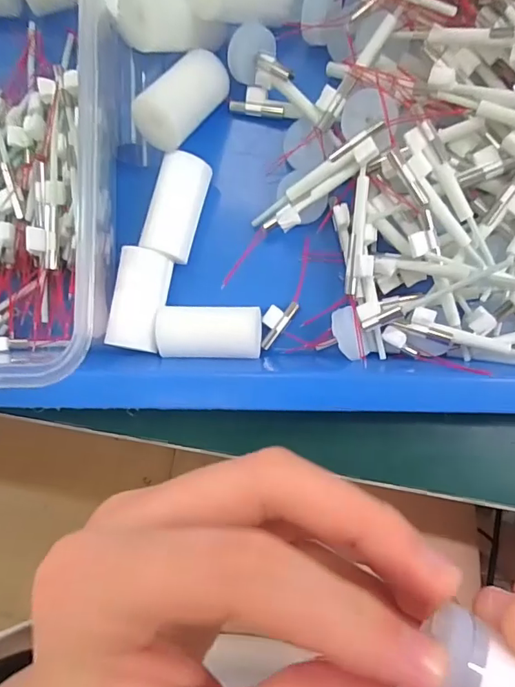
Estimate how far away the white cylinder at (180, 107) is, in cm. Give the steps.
Edge pixels: (219, 59), (142, 137)
Physical size ≈ 4.3 cm
Size in the image = √((219 − 142)² + (137 − 59)²) = 110 px
Focal length ≈ 490 px
Depth = focal length × physical size / size in the image = 490 × 4.3 / 110 = 19.2 cm
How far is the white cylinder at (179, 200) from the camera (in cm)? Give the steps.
Edge pixels: (190, 153), (161, 254)
Physical size ≈ 4.3 cm
Size in the image = √((190 − 161)² + (254 − 153)²) = 105 px
Depth = focal length × physical size / size in the image = 490 × 4.3 / 105 = 20.1 cm
